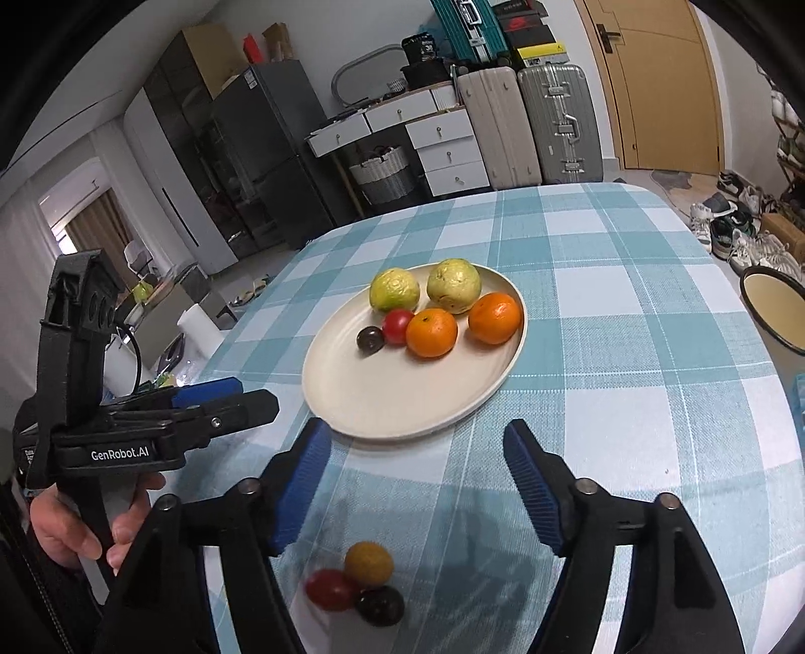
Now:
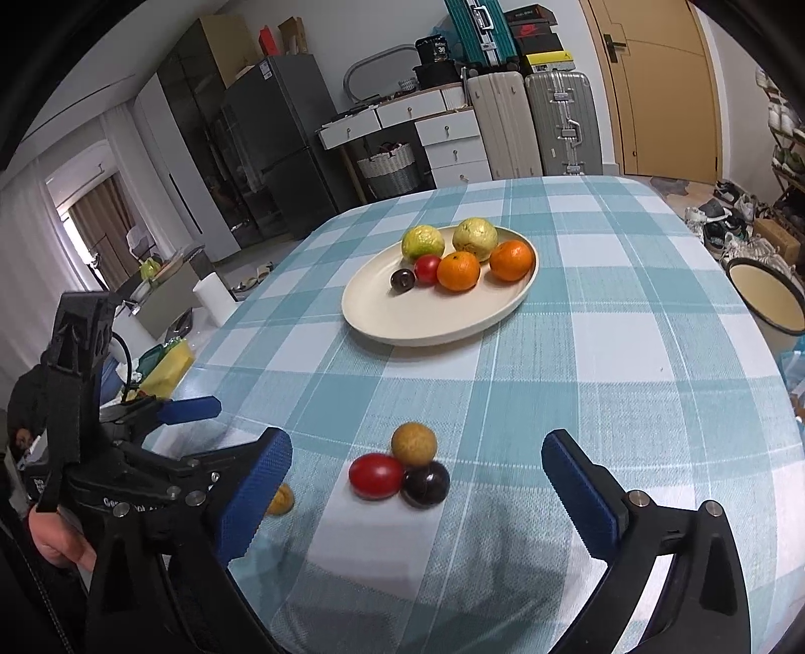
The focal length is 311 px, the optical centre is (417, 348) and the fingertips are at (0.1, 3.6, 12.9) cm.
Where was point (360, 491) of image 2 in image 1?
[318, 602]
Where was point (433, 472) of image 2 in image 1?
[388, 596]
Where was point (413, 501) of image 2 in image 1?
[368, 620]
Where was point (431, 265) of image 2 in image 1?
[401, 324]
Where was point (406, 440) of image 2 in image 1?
[360, 562]
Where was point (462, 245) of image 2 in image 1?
[437, 297]
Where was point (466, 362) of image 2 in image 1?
[434, 458]
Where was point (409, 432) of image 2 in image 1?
[363, 555]
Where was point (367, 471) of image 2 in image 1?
[323, 586]
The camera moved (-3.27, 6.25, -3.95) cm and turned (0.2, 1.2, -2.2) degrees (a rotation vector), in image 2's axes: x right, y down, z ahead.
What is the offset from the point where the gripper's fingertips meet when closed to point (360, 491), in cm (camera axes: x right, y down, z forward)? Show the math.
Match in image 1: (318, 602)
Lens distortion: too large to triangulate
Depth by eye ≈ 16.2 cm
Right of the camera ≈ -3.3 cm
Down from the camera ≈ 8.2 cm
From the fingertips = (right, down, depth) - fingertips = (-3.3, 8.2, 16.2) - (0.1, 3.6, 12.9) = (-3.4, 4.6, 3.3) cm
Would the fingertips close on that exact spot? no
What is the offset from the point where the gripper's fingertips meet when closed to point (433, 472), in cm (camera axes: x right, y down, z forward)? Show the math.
Match in image 1: (388, 596)
Lens distortion: too large to triangulate
Depth by eye ≈ 15.7 cm
Right of the camera ≈ 0.9 cm
Down from the camera ≈ 6.6 cm
From the fingertips = (right, down, depth) - fingertips = (0.9, 6.6, 15.7) - (0.1, 3.6, 12.9) = (0.8, 3.0, 2.8) cm
Would the fingertips close on that exact spot? no
